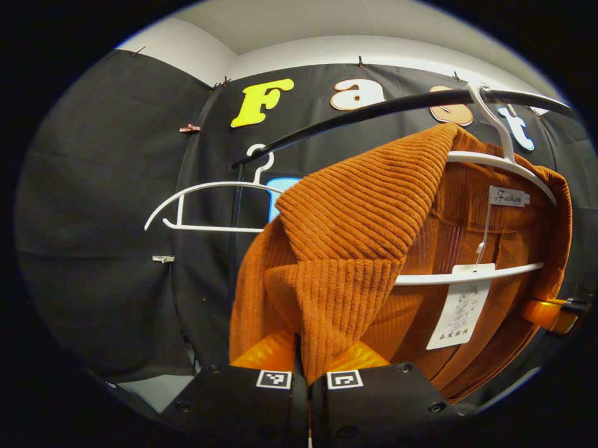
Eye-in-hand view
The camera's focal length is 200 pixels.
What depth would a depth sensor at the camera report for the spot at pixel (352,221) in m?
0.080 meters, roughly.

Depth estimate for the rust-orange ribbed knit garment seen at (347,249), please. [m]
0.076 meters.

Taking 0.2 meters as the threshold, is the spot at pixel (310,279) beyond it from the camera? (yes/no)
No.

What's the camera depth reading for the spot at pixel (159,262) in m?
It's 0.702 meters away.

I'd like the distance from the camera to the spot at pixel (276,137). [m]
It's 0.709 meters away.

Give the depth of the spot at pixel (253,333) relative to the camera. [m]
It's roughly 0.103 meters from the lens.

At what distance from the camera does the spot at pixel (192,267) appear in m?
It's 0.768 meters away.

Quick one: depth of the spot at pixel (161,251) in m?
Looks like 0.725 meters.

